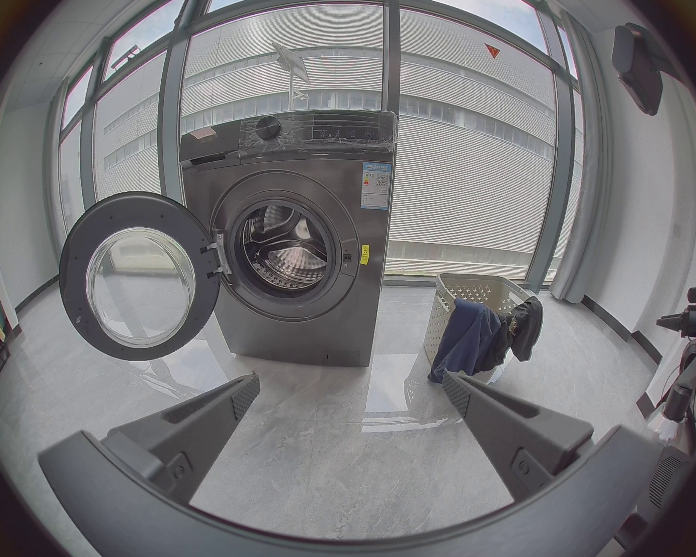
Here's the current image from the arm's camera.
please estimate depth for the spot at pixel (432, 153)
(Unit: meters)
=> 1.040
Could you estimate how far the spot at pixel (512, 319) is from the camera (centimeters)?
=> 53.7
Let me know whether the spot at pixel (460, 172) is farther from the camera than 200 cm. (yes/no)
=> No.
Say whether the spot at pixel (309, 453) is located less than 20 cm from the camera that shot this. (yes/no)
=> No.
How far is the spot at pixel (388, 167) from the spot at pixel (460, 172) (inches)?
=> 40.5
